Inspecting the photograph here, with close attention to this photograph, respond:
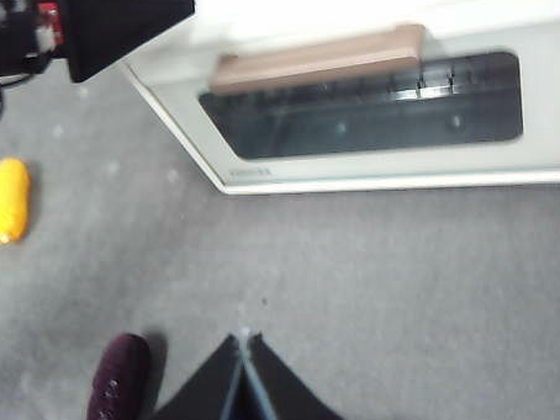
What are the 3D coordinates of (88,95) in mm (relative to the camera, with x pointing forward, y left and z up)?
(767, 265, 159)

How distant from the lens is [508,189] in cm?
46.0

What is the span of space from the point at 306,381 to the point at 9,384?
1.025 feet

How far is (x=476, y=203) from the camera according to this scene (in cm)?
46.3

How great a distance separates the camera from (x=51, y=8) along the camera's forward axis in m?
0.294

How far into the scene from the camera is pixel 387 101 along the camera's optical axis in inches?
15.43

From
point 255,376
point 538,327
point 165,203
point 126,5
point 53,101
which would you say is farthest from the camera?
point 53,101

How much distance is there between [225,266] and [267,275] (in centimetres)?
4.6

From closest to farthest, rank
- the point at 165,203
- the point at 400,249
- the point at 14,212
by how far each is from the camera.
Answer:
the point at 400,249 < the point at 165,203 < the point at 14,212

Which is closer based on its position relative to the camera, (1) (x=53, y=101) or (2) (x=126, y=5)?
(2) (x=126, y=5)

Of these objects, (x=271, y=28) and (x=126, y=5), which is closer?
(x=126, y=5)

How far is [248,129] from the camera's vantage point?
449 millimetres

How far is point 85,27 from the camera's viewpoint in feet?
1.017

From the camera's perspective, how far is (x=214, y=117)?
442 mm

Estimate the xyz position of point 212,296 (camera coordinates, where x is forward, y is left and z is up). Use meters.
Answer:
(0.507, 0.062, -0.080)

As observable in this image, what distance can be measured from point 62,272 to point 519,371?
17.88 inches

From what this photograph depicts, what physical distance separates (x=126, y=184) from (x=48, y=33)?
350mm

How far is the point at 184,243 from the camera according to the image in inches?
21.85

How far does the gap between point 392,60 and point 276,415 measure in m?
0.265

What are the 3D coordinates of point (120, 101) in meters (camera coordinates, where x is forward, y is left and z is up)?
(0.730, 0.210, 0.143)

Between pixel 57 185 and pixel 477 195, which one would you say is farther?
pixel 57 185

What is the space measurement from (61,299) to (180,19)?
35.9 centimetres

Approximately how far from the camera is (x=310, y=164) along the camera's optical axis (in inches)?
18.66
